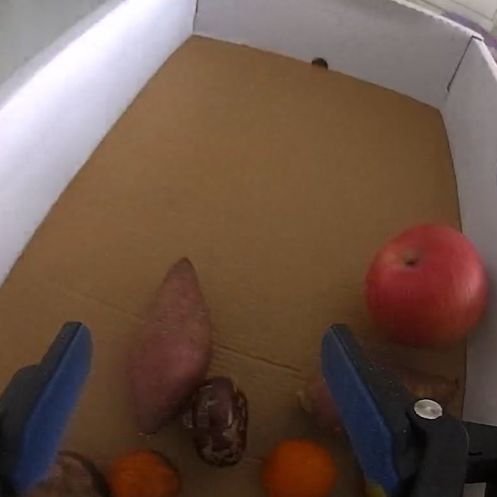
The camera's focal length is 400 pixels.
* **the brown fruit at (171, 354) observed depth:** 7 in
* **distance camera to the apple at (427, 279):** 7 in
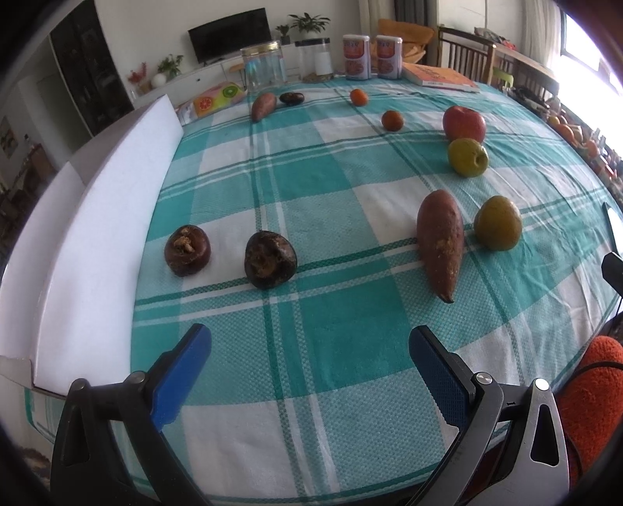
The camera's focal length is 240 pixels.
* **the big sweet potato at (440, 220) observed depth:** 6 in
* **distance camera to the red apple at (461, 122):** 9 in
